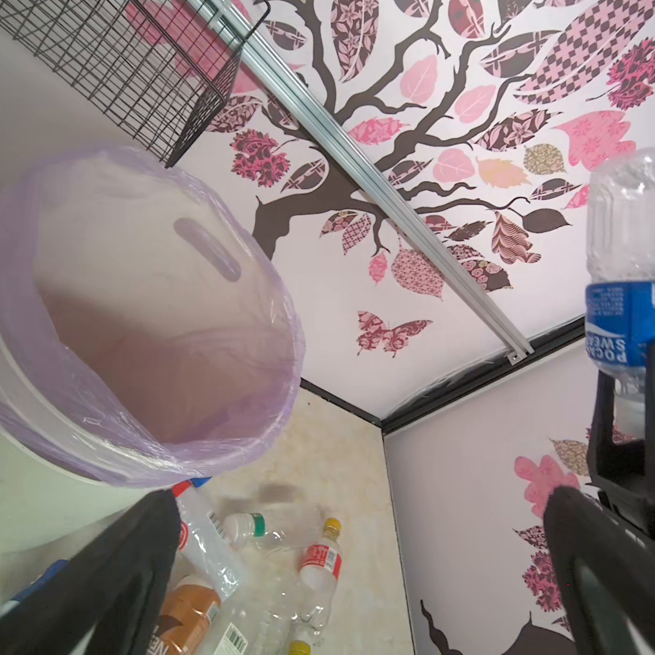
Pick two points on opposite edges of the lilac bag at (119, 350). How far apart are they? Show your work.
Physical span ≈ 25.9 cm
Edges: (62, 466), (203, 184)
Span in pixels = √((203 − 62)² + (466 − 184)²) = 315 px
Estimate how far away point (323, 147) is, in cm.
51.4
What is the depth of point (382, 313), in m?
0.825
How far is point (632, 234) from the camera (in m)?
0.236
